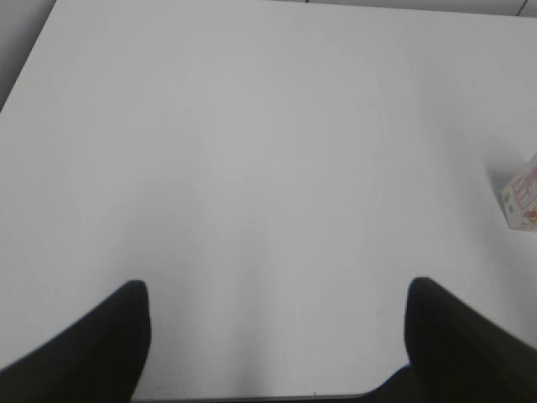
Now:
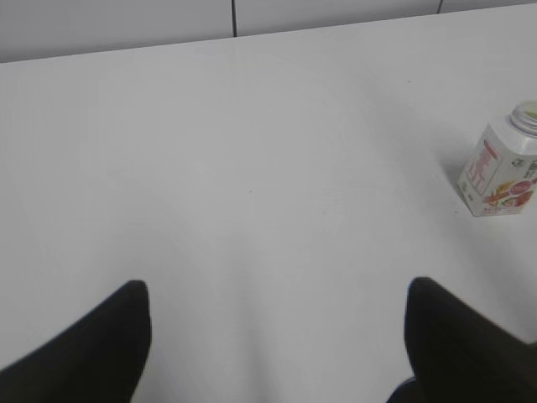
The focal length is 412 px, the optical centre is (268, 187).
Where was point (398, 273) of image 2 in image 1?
[424, 266]
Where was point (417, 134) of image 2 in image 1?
[471, 137]
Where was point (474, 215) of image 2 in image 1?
[510, 227]
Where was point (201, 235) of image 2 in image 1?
[244, 192]
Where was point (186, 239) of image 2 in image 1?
[229, 193]
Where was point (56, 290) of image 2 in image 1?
[106, 214]
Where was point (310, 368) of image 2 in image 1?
[325, 333]
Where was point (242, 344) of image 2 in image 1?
[267, 299]
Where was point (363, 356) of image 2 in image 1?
[376, 334]
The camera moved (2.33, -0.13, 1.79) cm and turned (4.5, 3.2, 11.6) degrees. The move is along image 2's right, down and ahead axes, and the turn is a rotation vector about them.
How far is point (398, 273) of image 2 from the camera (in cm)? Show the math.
Match in image 1: (424, 266)
Lens distortion: small
Without the rotation = (424, 266) rotated by (-4.5, -3.2, -11.6) degrees = (416, 267)
Parallax in x = 416 − 398 = 18 px
Pixels from centre = 416 − 268 = 148 px
Depth = (focal length × move right − pixels from centre × move ahead) / parallax = (412 × 2.33 − 148 × 1.79) / 18 = (959.96 − 264.92) / 18 = 695.04 / 18 = 38.6 cm
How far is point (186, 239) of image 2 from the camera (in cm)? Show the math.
Match in image 1: (229, 193)
Lens distortion: small
Without the rotation = (229, 193) rotated by (-4.5, -3.2, -11.6) degrees = (211, 236)
Parallax in x = 211 − 186 = 25 px
Pixels from centre = 211 − 268 = -57 px
Depth = (focal length × move right − pixels from centre × move ahead) / parallax = (412 × 2.33 − (-57) × 1.79) / 25 = (959.96 − (-102.03)) / 25 = 1061.99 / 25 = 42.5 cm
